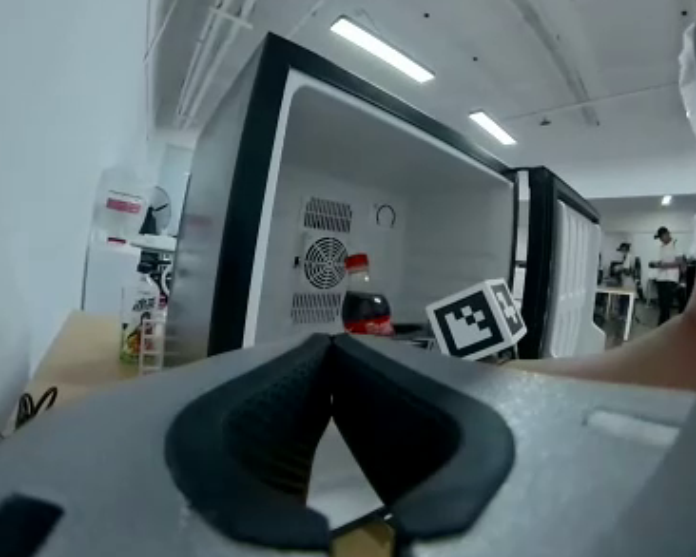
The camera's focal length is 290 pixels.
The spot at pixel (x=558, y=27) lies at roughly 181.9 cm from the camera.
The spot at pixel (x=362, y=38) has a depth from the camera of 189.8 cm.
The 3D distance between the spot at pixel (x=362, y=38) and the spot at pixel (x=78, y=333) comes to 270.2 cm.
